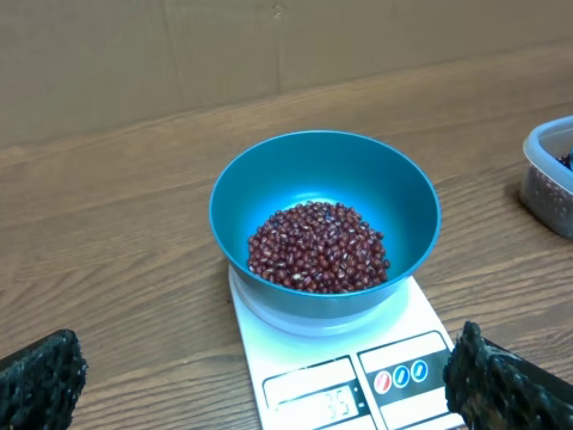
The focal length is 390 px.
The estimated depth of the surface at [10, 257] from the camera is 38.9 cm.
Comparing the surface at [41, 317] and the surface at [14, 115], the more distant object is the surface at [14, 115].
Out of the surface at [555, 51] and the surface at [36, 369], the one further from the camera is the surface at [555, 51].
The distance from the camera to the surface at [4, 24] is 43.9 cm.
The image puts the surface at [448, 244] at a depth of 38.9 cm.
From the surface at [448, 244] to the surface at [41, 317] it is 39.1 cm.
